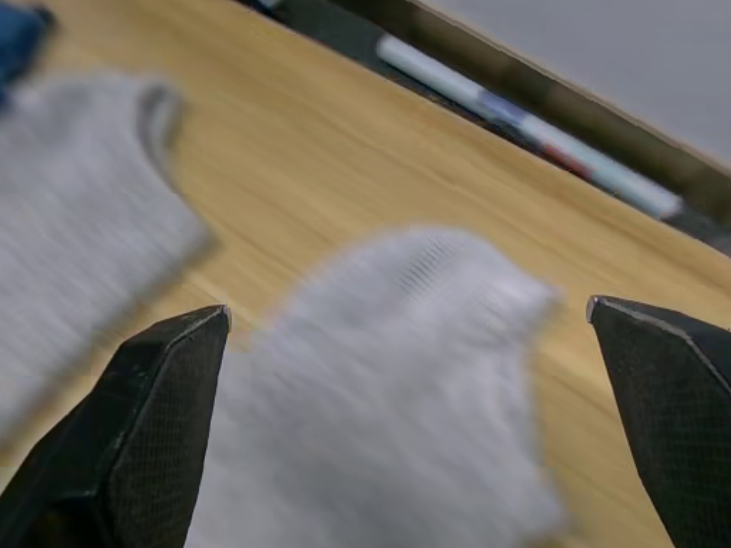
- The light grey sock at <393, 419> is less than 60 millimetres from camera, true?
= No
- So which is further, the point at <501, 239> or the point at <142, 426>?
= point at <501, 239>
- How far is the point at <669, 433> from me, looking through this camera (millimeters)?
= 79
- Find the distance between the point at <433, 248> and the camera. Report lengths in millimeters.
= 166
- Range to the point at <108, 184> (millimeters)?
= 168
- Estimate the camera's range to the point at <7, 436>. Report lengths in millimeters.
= 141
